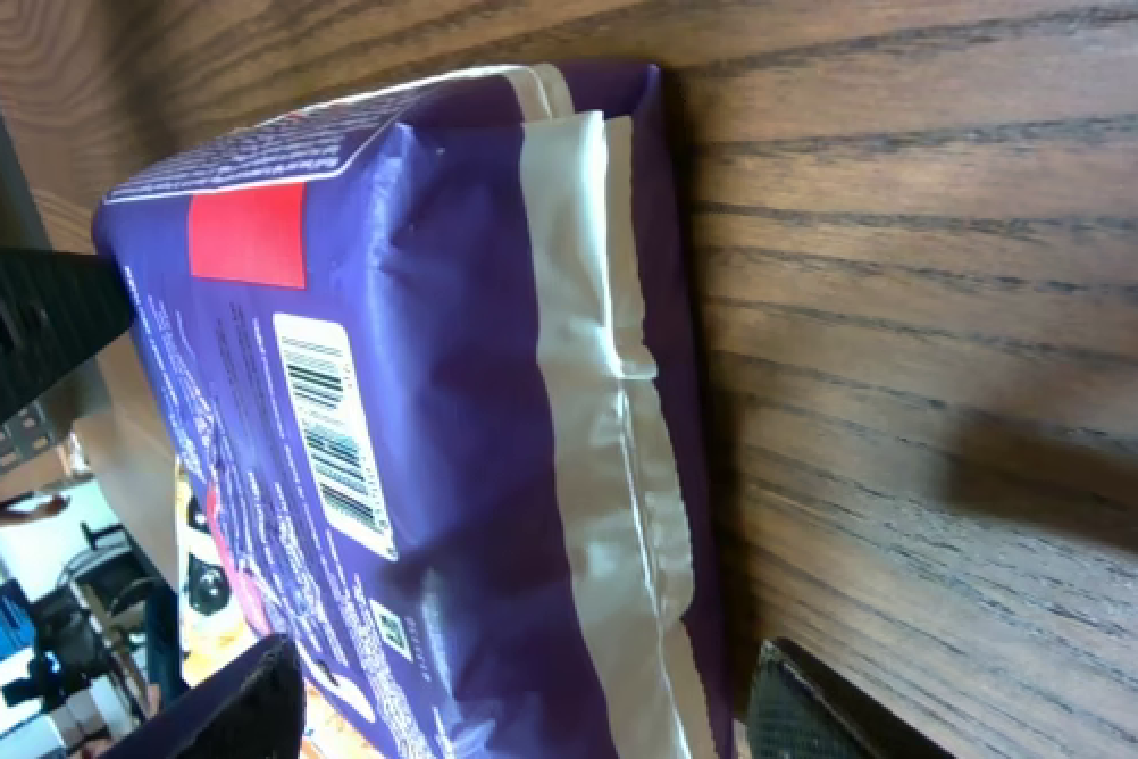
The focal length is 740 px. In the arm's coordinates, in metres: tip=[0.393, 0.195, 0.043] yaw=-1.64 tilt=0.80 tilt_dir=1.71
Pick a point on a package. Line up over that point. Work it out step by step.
Package: pixel (439, 476)
Spot straight below the gripper: (608, 604)
Offset right in the picture ~ -0.016 m
Offset up in the picture ~ 0.024 m
Picture right, in the arm's axes = (cos(yaw), sin(yaw)) = (cos(-1.64), sin(-1.64)) = (-0.069, -0.998)
Picture up, in the arm's axes = (-sin(yaw), cos(yaw)) = (0.998, -0.069)
Move = offset right * picture right + offset up * picture up = -0.016 * (-0.069, -0.998) + 0.024 * (0.998, -0.069) = (0.025, 0.014) m
Target = tip + move = (0.393, 0.195) + (0.025, 0.014) = (0.418, 0.209) m
Distance to move = sqrt(0.025**2 + 0.014**2) = 0.029 m
Lined up before the move (within 0.02 m)? 0.029 >= 0.02, so no
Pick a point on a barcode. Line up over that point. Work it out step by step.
Barcode: pixel (325, 426)
Spot straight below the gripper: (608, 604)
Offset right in the picture ~ -0.036 m
Offset up in the picture ~ 0.023 m
Picture right, in the arm's axes = (cos(yaw), sin(yaw)) = (cos(-1.64), sin(-1.64)) = (-0.069, -0.998)
Picture up, in the arm's axes = (-sin(yaw), cos(yaw)) = (0.998, -0.069)
Move = offset right * picture right + offset up * picture up = -0.036 * (-0.069, -0.998) + 0.023 * (0.998, -0.069) = (0.025, 0.034) m
Target = tip + move = (0.393, 0.195) + (0.025, 0.034) = (0.418, 0.229) m
Distance to move = sqrt(0.025**2 + 0.034**2) = 0.042 m
Lined up before the move (within 0.02 m)? 0.042 >= 0.02, so no
